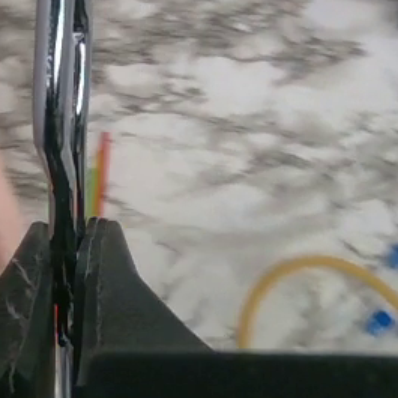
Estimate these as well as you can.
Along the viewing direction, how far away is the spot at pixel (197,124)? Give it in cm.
Roughly 43.7 cm.
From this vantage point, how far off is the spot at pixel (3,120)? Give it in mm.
Roughly 403 mm.
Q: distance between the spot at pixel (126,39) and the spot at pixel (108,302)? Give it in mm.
Roughly 352 mm.
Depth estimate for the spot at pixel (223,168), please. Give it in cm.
Roughly 44.2 cm.
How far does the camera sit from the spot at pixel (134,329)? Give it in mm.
Roughly 85 mm.
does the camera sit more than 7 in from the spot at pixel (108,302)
No.
